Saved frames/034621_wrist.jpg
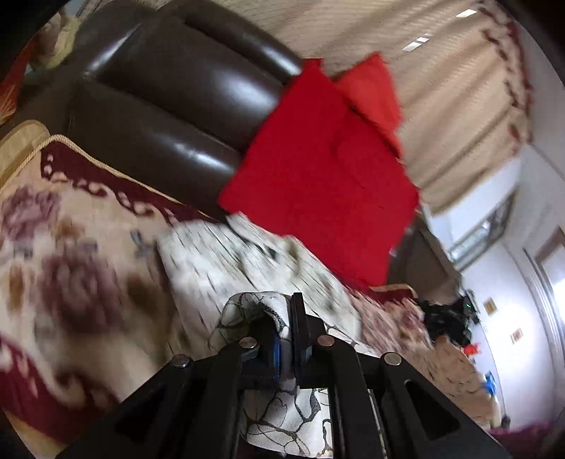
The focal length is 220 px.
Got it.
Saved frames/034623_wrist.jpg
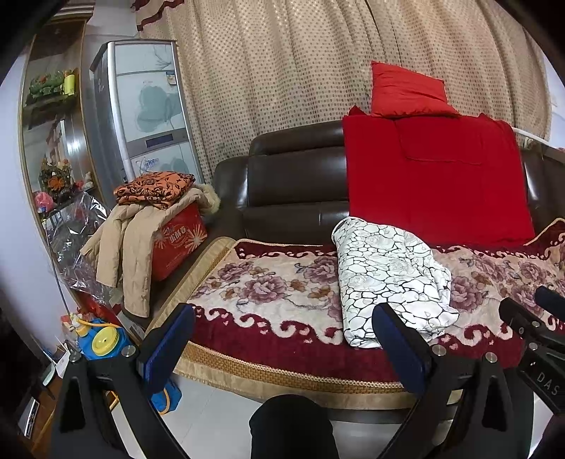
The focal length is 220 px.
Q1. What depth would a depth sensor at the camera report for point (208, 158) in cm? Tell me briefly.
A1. Close to 124.3cm.

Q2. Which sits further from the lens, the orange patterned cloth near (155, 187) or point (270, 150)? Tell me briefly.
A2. My answer is point (270, 150).

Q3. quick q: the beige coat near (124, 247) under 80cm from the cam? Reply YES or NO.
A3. YES

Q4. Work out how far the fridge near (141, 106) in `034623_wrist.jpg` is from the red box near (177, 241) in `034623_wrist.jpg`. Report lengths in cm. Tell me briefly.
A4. Roughly 79.3cm.

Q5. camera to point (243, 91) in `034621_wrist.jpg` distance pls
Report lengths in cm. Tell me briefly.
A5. Roughly 45.1cm from the viewpoint.

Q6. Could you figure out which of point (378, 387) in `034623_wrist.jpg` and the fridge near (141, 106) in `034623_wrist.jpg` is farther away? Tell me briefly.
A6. The fridge near (141, 106) in `034623_wrist.jpg` lies farther out.

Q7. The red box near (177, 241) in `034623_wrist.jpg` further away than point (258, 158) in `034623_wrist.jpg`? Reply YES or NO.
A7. NO

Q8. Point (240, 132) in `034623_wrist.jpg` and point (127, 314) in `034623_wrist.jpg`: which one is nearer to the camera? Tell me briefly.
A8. Point (127, 314) in `034623_wrist.jpg` is the nearer one.

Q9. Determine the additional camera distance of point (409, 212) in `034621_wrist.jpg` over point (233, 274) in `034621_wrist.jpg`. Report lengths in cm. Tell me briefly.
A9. Roughly 61.9cm.

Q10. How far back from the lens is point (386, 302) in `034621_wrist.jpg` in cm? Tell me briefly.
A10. Roughly 92.9cm from the viewpoint.

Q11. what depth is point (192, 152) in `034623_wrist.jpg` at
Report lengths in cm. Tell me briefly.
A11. Close to 116.3cm.

